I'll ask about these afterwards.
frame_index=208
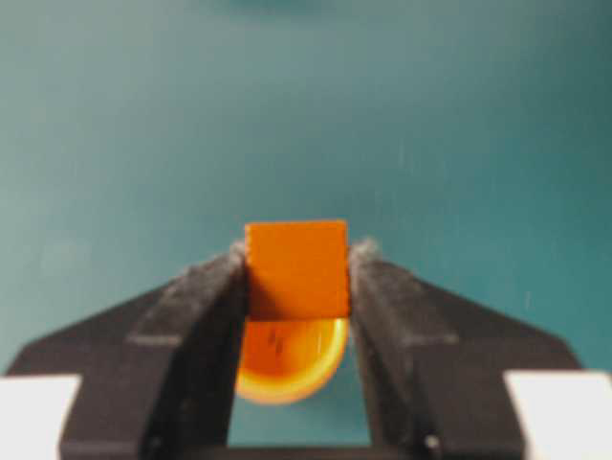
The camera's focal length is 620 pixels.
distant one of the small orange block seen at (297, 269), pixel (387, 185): pixel (387, 185)
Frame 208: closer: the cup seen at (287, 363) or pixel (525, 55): cup seen at (287, 363)
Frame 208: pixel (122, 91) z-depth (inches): 13.7
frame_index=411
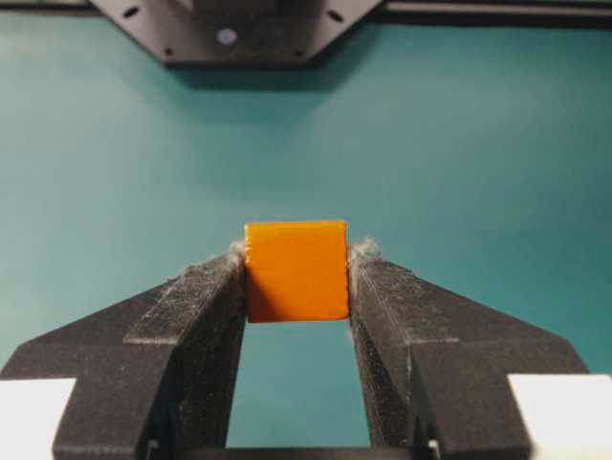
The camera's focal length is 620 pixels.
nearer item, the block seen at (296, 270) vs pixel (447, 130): block seen at (296, 270)
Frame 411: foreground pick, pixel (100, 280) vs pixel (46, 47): pixel (100, 280)
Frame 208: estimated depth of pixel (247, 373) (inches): 10.6
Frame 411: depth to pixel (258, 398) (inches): 12.0
